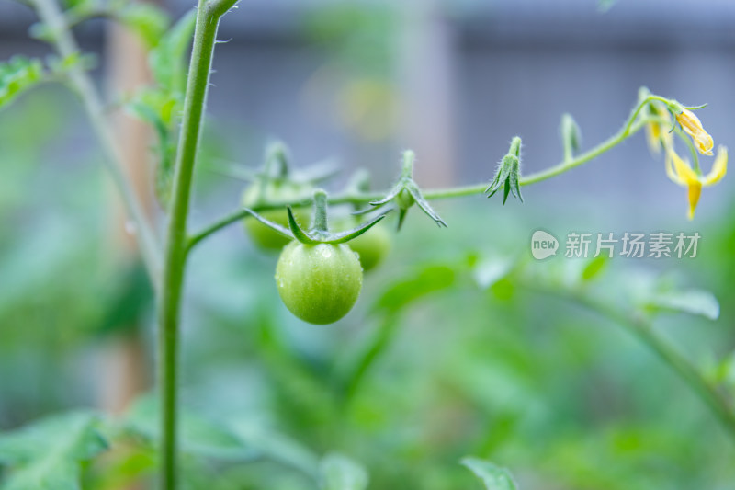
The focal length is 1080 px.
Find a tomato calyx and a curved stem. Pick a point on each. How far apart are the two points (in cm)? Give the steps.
Tomato calyx: at (317, 224), depth: about 23.9 cm
Curved stem: at (426, 195), depth: about 24.5 cm
Offset in the image plane: about 2.5 cm
Depth offset = 24.5 - 23.9 = 0.6 cm
Straight-line distance = sqrt(offset in the image plane^2 + depth offset^2) = sqrt(2.5^2 + 0.6^2) = 2.6 cm
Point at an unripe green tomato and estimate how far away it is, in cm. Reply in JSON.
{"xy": [319, 280], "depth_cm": 23.1}
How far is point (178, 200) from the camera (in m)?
0.245
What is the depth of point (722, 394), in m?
0.309
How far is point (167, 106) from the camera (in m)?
0.266
